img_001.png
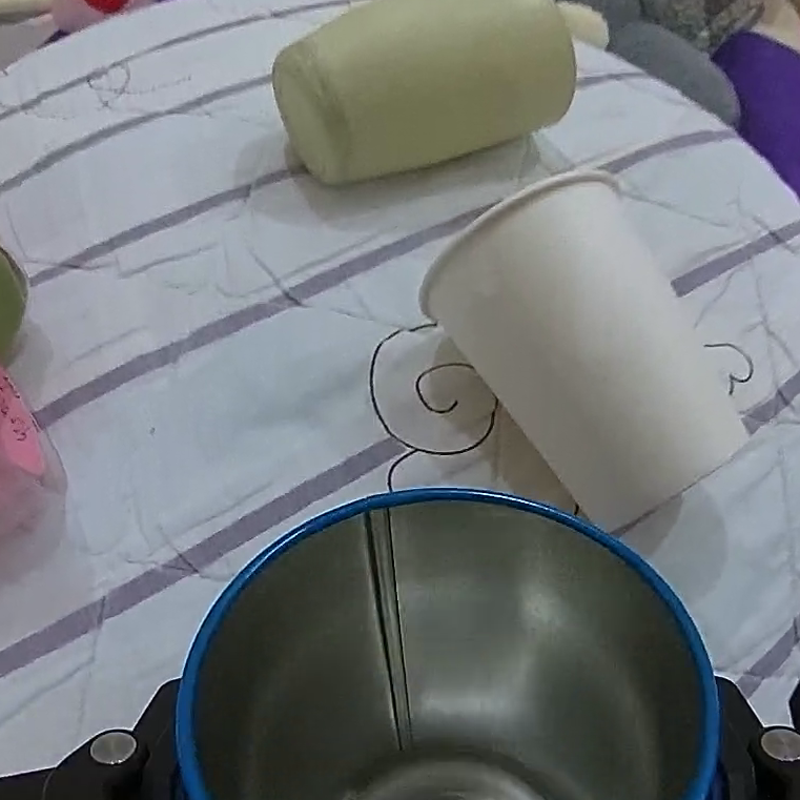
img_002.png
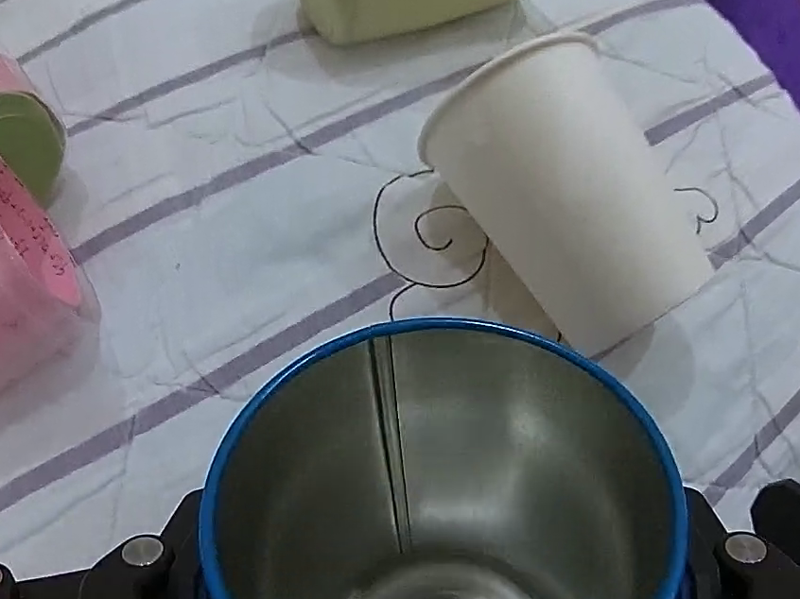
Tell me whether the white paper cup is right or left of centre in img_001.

Right

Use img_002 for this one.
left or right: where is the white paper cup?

Right

